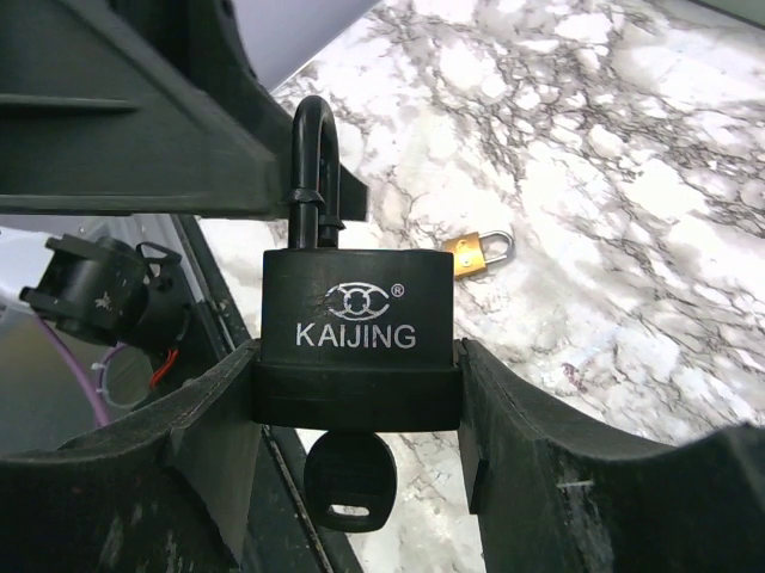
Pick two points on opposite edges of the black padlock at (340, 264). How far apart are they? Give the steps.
True size: about 5.1 cm
Endpoints: (263, 259), (452, 273)
Size in the image = sqrt((452 - 263)^2 + (273 - 259)^2) = 190 px
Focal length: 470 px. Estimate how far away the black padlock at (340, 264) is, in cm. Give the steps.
Distance from the camera = focal length * true size / size in the image = 470 * 5.1 / 190 = 12.6 cm
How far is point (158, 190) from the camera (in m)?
0.11
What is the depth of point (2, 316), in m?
0.66
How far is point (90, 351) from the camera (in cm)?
55.2
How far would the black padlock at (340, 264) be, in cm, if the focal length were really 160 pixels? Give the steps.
Distance from the camera = focal length * true size / size in the image = 160 * 5.1 / 190 = 4.3 cm
